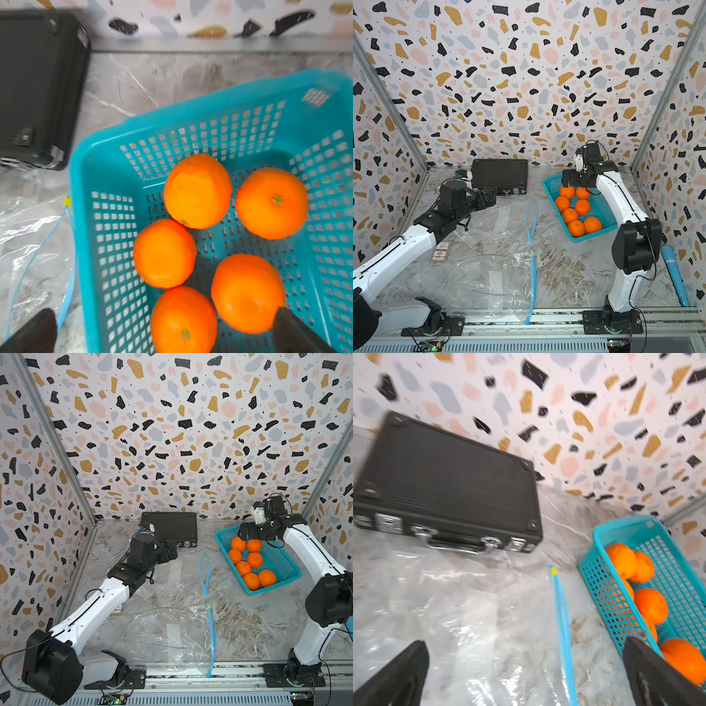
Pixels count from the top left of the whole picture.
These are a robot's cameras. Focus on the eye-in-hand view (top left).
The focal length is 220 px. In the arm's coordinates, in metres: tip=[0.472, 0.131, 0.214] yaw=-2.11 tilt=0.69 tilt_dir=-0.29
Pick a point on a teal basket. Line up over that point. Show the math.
Teal basket: pixel (82, 271)
Going straight down, the gripper lands at: (196, 269)
Offset right in the image: about -0.096 m
Offset up in the image: about 0.005 m
Image right, in the arm's axes = (cos(yaw), sin(yaw)) = (cos(-2.11), sin(-2.11)) = (-0.513, -0.858)
Image up, in the arm's axes = (-sin(yaw), cos(yaw)) = (0.858, -0.513)
Move = offset right * image right + offset up * image up = -0.096 * (-0.513, -0.858) + 0.005 * (0.858, -0.513) = (0.054, 0.080) m
Target = tip + move = (0.472, 0.131) + (0.054, 0.080) = (0.526, 0.211) m
Distance to move = sqrt(0.054^2 + 0.080^2) = 0.097 m
Lined up before the move (within 0.02 m)? 0.097 >= 0.02, so no
